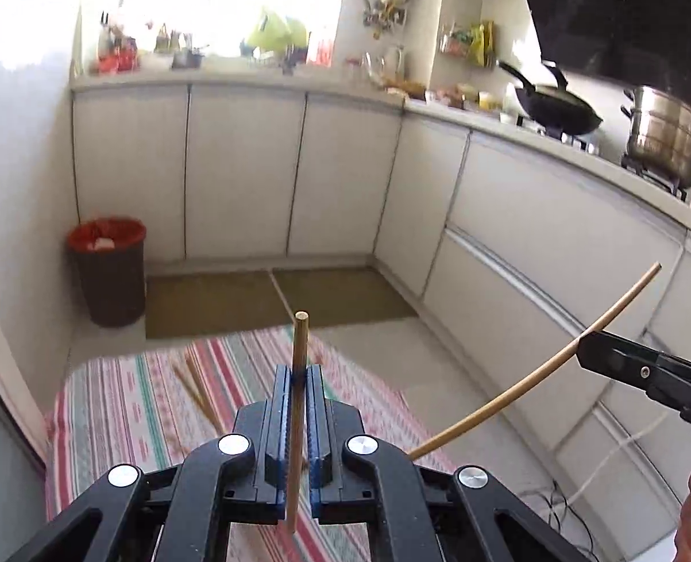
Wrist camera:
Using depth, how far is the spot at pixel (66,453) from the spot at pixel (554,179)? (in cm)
115.9
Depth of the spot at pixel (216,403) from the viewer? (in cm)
54.1
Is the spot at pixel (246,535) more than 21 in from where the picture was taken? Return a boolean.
False
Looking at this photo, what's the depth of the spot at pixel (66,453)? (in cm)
36.3
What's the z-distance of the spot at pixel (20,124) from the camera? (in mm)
462
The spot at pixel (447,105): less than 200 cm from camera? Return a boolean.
True
